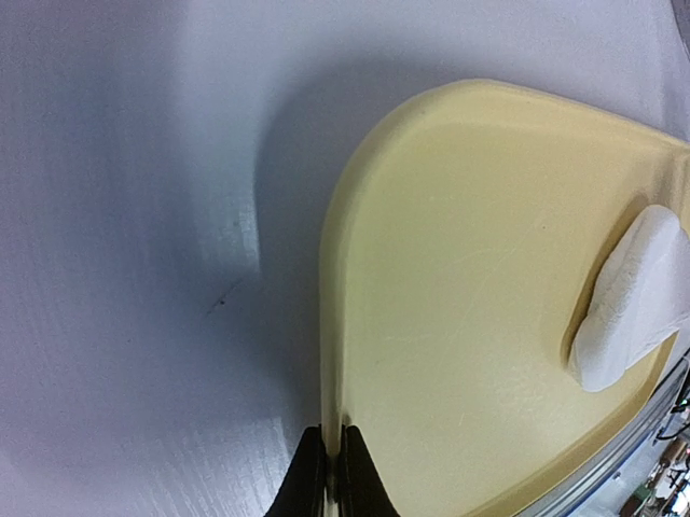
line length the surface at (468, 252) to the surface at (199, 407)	3 inches
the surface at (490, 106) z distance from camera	4 inches
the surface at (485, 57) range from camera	4 inches
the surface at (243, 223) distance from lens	3 inches
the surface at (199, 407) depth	4 inches
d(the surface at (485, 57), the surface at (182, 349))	5 inches
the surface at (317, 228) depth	4 inches
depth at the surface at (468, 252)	4 inches
